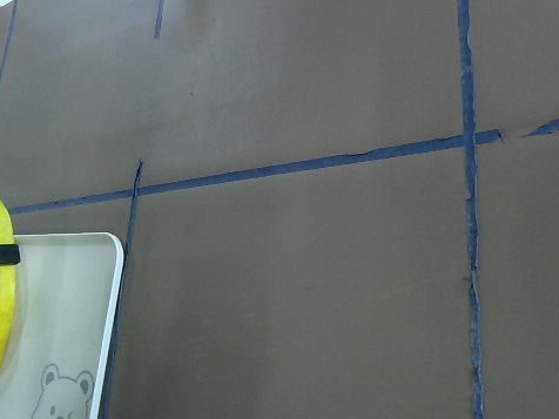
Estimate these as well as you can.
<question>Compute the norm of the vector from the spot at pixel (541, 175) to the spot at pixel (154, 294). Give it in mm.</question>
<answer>407</answer>
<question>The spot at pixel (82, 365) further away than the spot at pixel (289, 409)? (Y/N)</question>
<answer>Y</answer>
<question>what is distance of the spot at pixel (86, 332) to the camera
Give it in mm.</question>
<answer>650</answer>
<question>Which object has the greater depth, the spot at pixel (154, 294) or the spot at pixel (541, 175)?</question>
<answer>spot at pixel (154, 294)</answer>
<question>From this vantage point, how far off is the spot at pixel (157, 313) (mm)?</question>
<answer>590</answer>
